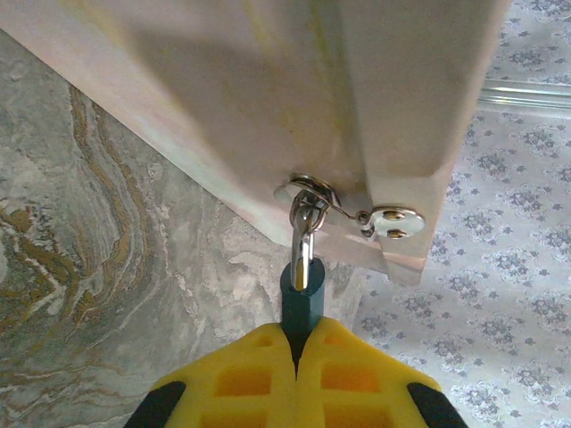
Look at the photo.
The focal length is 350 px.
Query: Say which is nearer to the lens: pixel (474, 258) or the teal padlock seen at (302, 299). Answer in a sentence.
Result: Depth-wise, of pixel (474, 258) and the teal padlock seen at (302, 299), the nearer is the teal padlock seen at (302, 299).
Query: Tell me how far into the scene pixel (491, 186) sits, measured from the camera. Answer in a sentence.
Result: Pixel (491, 186) appears at a camera distance of 63.6cm.
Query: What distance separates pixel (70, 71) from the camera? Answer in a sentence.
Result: From where the picture was taken, pixel (70, 71) is about 7.7cm away.
